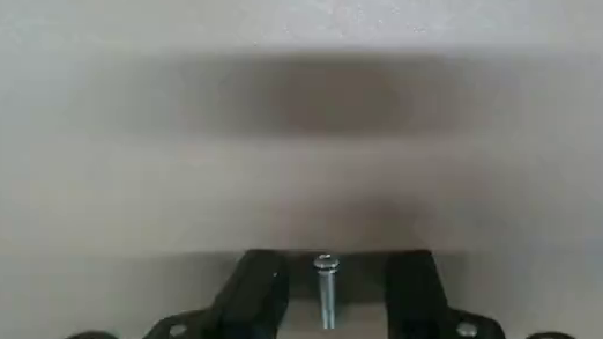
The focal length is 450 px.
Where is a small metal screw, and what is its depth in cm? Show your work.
Position in the image: (325, 288)
Opposite edges: (326, 253), (326, 329)
Span in the image = 329 - 253 = 76 px
Real span ≈ 2.9 cm
Depth = focal length · real span / span in the image = 450 · 2.9 / 76 = 17.2 cm
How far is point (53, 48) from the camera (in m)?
0.151
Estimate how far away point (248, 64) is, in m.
0.151
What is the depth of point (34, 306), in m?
0.165
